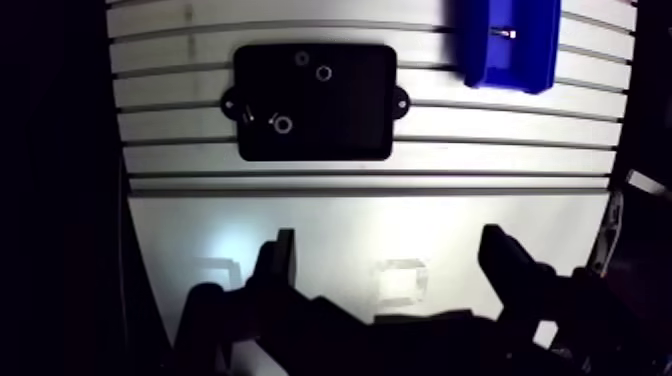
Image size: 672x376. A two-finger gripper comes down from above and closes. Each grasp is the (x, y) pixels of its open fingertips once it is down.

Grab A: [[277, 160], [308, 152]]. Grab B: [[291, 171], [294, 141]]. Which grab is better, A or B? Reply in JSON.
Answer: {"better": "B", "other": "too_narrow"}

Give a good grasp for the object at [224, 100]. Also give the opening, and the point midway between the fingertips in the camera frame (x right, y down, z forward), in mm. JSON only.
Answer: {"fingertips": [[312, 35], [312, 59]], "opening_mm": 30, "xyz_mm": [-11, -179, 452]}

